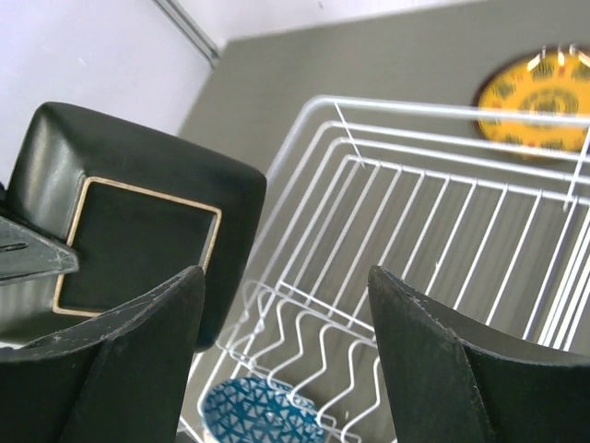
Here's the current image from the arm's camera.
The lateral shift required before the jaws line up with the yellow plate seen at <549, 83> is 0.298 m right.
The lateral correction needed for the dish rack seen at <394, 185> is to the right.
